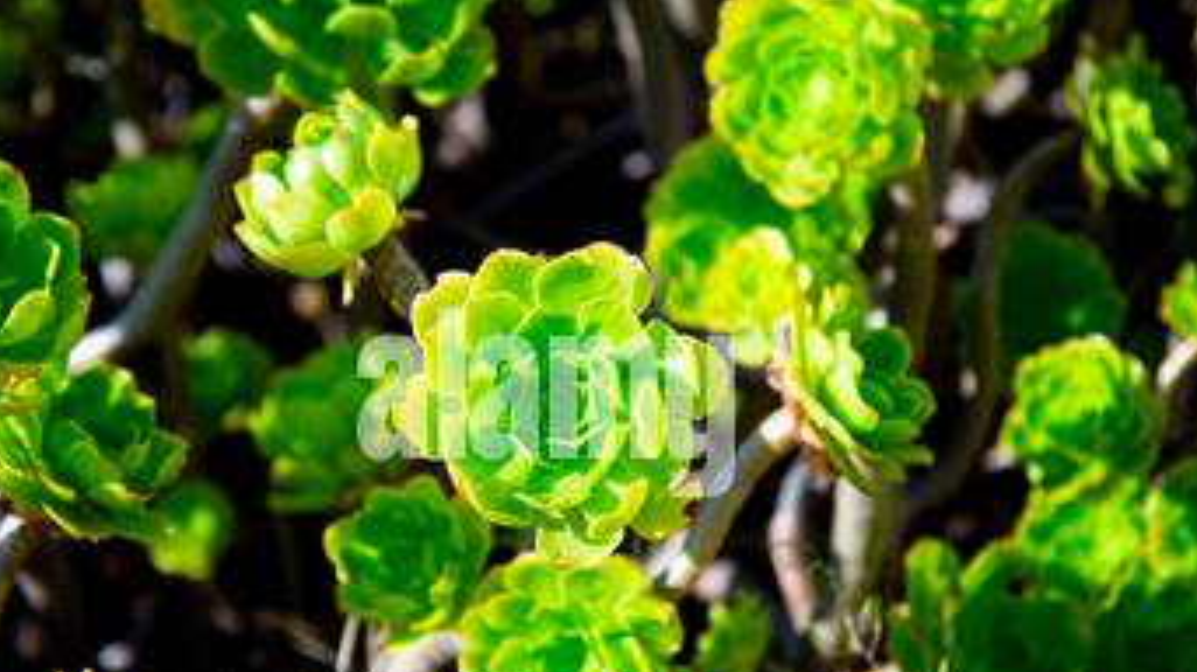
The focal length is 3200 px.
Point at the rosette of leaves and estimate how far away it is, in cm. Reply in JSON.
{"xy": [561, 397], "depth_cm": 107.2}
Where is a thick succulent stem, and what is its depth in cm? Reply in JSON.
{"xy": [988, 327], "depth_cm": 148.1}
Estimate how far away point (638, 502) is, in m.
1.064
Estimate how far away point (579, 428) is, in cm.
107.1
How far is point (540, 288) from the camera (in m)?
1.079
